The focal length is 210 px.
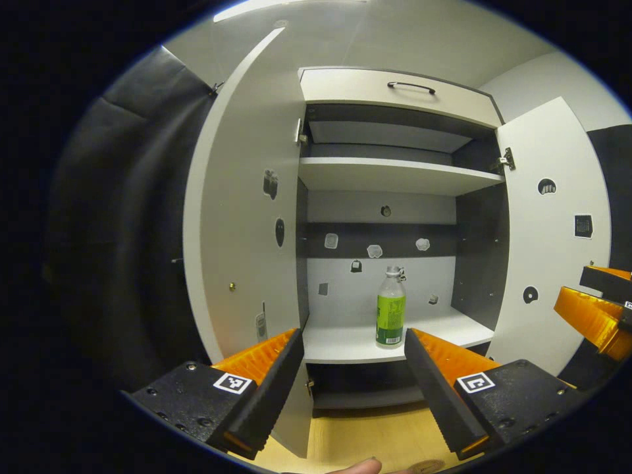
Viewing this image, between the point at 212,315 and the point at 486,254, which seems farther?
the point at 486,254

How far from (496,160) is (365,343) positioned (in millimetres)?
588

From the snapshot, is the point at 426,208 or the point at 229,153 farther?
the point at 426,208

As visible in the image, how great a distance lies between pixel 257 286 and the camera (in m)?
0.18

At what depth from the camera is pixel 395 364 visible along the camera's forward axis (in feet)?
1.70

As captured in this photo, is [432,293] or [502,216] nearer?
[502,216]

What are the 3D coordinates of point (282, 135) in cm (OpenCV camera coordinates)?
(-5.0, -14.9, 24.6)

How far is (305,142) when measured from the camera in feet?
1.22

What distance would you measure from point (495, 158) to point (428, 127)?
0.620 feet

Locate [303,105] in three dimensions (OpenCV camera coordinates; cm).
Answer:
(-3.9, -28.8, 33.6)

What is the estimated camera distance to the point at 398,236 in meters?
0.59

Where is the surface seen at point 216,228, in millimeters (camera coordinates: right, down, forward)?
(-63, -6, 123)

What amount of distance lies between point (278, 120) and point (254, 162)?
97mm

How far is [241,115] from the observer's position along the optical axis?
13.0 centimetres

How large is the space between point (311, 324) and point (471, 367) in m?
0.52

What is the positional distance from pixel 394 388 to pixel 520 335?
0.36 metres

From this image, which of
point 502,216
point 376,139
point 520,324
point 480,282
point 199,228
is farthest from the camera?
point 376,139

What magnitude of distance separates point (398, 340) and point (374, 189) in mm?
460

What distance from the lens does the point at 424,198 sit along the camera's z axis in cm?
59.3

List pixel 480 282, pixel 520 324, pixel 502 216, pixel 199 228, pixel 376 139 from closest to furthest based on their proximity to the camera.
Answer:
1. pixel 199 228
2. pixel 520 324
3. pixel 502 216
4. pixel 480 282
5. pixel 376 139

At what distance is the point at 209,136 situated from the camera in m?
0.11

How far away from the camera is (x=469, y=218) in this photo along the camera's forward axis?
499 mm

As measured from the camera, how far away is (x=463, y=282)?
51.1 centimetres
